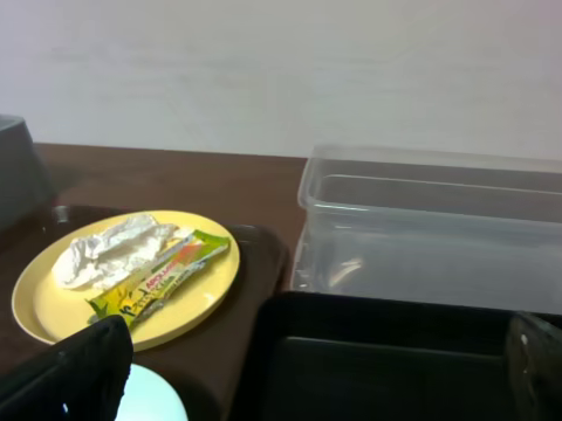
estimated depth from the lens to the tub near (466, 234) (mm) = 367
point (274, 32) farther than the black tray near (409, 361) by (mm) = 245
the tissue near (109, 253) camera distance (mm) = 364
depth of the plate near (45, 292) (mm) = 342
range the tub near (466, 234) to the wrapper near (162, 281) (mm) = 292
